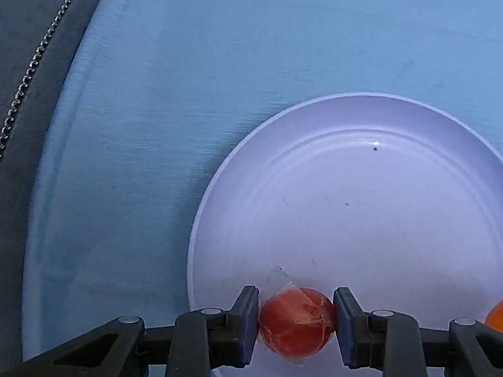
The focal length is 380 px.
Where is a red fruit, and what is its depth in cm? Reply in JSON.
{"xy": [297, 322], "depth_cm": 13.5}
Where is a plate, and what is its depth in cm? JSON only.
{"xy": [411, 150], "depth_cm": 21.5}
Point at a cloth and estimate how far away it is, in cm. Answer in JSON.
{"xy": [310, 43], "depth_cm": 24.8}
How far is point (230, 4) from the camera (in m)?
0.254
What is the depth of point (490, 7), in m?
0.284
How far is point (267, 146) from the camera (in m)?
0.195
